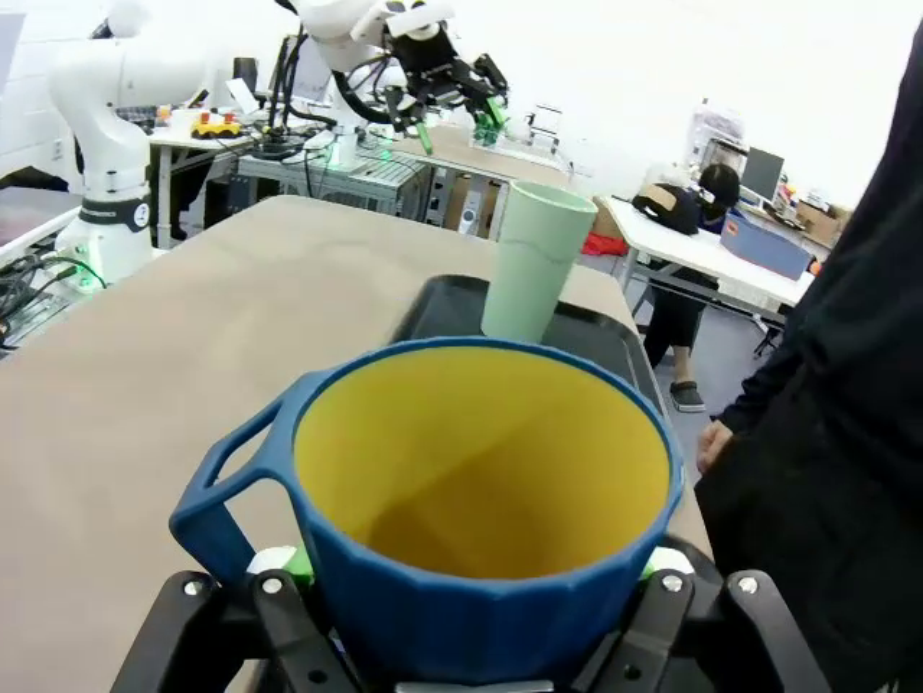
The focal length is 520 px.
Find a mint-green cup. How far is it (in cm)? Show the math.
Pixel: (545, 223)
Endpoints: (498, 255), (567, 274)
Size in pixels = √((567 - 498)² + (274 - 255)²) = 72 px
Physical size ≈ 6.9 cm
Distance = focal length · physical size / size in pixels = 520 · 6.9 / 72 = 49.8 cm
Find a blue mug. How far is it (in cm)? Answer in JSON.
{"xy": [482, 487], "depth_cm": 13.5}
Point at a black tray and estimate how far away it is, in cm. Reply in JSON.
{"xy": [447, 309], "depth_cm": 58.1}
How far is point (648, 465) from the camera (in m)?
0.101
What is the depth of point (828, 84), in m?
3.520
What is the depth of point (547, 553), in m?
0.132
